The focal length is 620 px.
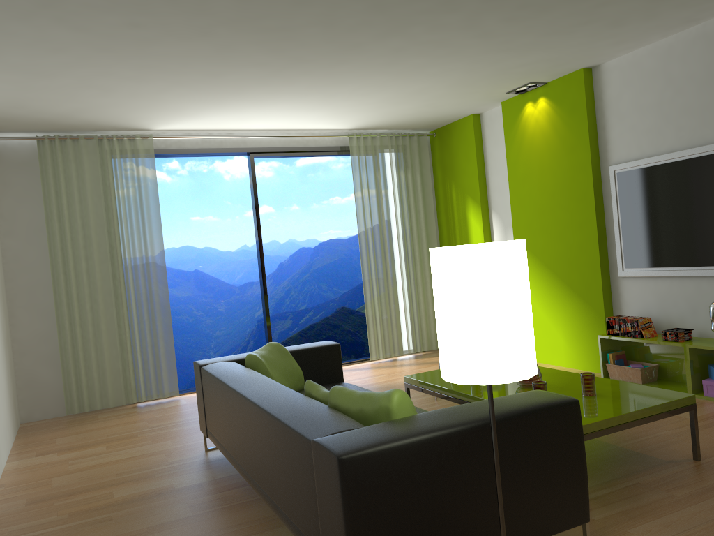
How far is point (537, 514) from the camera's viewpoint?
2.24m

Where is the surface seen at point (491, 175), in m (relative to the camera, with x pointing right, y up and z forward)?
(1.45, 1.00, 6.68)

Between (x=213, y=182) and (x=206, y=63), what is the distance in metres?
8.60

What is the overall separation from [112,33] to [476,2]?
2.11m

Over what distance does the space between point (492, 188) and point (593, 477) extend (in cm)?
403

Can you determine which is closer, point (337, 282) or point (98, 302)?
point (98, 302)

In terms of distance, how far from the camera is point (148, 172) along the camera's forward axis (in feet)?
19.8

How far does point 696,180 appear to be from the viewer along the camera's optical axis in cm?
449

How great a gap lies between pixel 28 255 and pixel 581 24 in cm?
502

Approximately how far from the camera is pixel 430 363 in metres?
6.65

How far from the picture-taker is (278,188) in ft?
42.4

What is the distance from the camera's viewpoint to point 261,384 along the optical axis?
126 inches

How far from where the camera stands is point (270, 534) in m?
2.85

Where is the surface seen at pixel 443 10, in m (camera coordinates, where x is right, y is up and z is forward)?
(0.51, 1.53, 3.67)

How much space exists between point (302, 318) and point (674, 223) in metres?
9.17

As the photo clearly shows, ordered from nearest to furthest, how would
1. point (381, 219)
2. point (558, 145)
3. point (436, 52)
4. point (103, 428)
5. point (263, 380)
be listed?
point (263, 380) < point (436, 52) < point (103, 428) < point (558, 145) < point (381, 219)

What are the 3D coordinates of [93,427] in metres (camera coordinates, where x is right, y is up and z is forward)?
(-2.24, -1.35, 5.24)

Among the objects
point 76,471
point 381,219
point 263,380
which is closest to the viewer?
point 263,380

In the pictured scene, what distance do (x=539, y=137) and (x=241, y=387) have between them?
3.95m

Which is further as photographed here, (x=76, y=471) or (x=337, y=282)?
(x=337, y=282)

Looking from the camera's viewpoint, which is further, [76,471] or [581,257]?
[581,257]

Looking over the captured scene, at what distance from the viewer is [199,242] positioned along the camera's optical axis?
1247cm

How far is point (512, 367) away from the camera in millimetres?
1731
